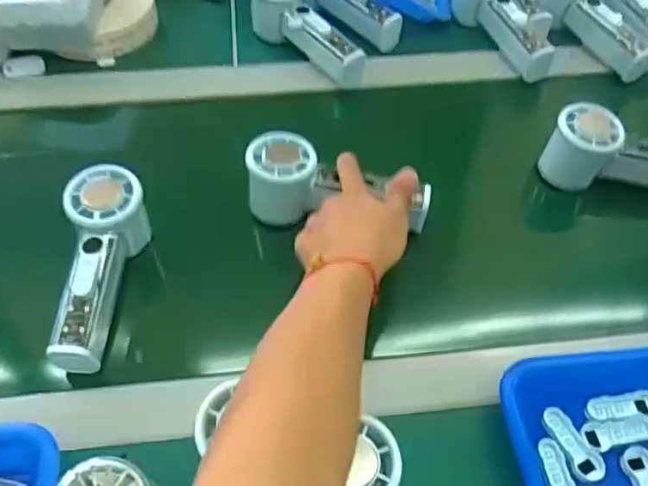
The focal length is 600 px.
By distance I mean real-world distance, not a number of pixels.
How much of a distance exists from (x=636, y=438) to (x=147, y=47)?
0.576 metres

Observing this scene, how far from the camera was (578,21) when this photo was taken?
2.090 ft

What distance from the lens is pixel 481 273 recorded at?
138.3 cm

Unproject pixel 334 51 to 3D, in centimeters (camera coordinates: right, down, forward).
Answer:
(1.0, -18.7, 58.4)

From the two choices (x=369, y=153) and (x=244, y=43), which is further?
(x=369, y=153)

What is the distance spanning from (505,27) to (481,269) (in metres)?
0.832

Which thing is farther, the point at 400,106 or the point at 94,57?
the point at 400,106

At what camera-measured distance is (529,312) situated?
4.381 feet

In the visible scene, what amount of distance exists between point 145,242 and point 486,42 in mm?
420

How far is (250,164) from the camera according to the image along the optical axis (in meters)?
0.483

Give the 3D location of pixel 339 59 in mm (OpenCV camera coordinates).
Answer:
(15, -177, 579)

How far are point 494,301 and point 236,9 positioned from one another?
0.943m

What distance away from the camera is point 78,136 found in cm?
69.8

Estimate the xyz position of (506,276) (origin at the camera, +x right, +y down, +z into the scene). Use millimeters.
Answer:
(415, 77, 1355)

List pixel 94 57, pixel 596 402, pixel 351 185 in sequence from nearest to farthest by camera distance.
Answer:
1. pixel 596 402
2. pixel 351 185
3. pixel 94 57

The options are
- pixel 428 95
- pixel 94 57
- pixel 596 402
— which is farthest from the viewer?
pixel 428 95

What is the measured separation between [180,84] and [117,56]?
71 millimetres

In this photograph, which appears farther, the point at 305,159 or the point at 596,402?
the point at 305,159

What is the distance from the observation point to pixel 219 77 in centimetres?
62.9

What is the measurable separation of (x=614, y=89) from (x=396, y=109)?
0.833 m

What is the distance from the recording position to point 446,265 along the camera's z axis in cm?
142.7

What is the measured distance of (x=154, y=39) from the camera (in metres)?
0.648

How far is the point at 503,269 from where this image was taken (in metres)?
1.357
